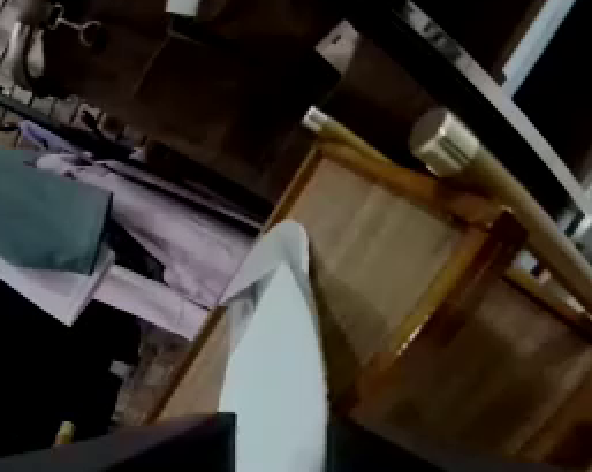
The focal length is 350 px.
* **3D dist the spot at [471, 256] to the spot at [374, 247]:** 8.1 centimeters
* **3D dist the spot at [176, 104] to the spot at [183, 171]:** 24.9 centimeters
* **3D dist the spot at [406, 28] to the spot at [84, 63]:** 39.8 centimeters
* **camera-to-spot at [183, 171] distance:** 61.8 centimeters
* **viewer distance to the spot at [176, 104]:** 38.1 centimeters
